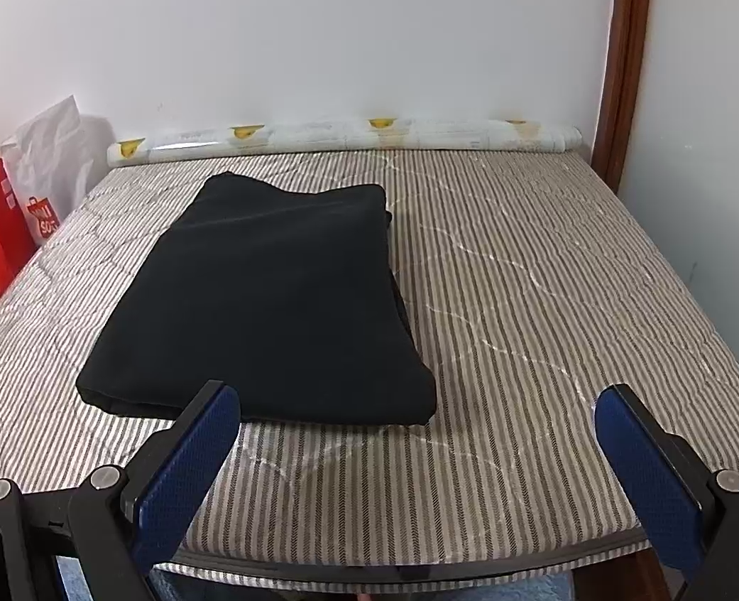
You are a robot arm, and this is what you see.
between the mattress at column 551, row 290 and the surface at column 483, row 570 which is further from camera the mattress at column 551, row 290
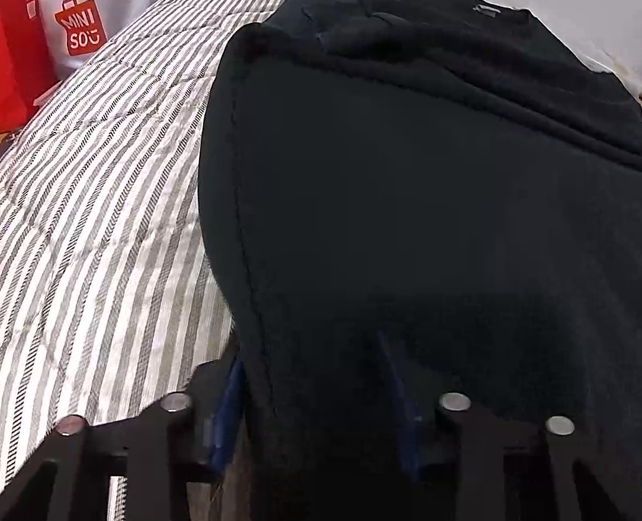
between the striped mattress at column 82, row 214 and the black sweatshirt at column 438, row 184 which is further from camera the black sweatshirt
